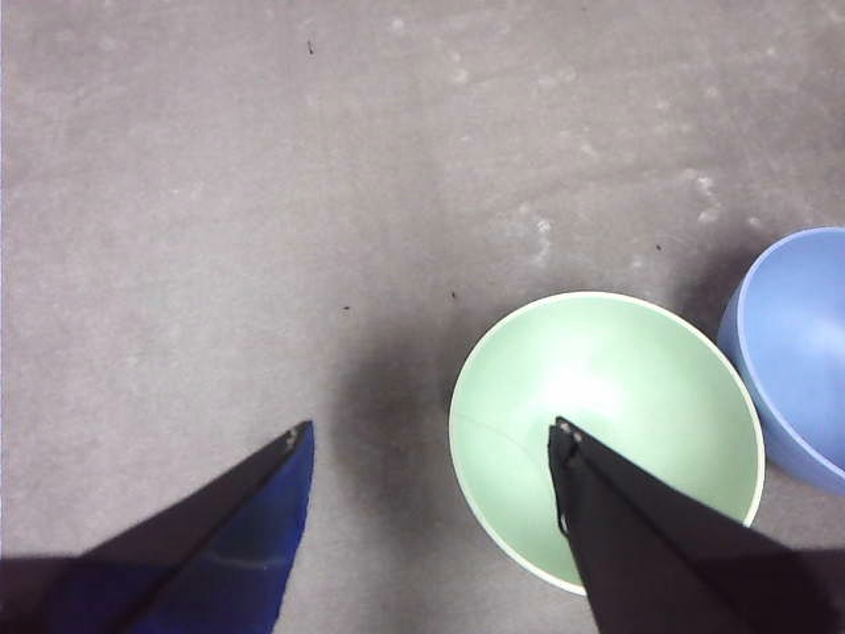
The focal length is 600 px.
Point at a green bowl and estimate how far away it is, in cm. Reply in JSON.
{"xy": [602, 408], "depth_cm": 36.6}
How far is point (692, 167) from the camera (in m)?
0.45
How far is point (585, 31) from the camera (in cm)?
51.6
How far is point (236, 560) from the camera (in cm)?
9.1
